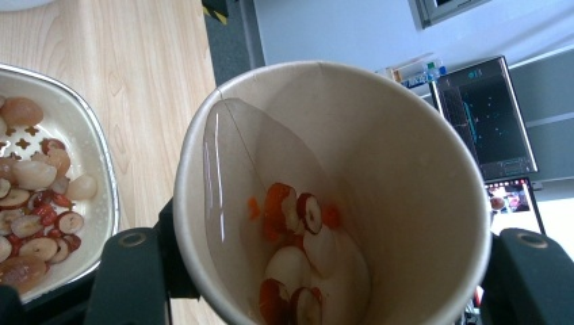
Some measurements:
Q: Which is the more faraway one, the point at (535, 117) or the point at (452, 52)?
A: The point at (535, 117)
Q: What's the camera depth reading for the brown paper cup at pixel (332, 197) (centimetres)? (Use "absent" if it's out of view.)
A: 14.0 cm
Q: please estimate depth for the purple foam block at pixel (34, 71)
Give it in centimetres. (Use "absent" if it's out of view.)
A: absent
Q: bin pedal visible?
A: No
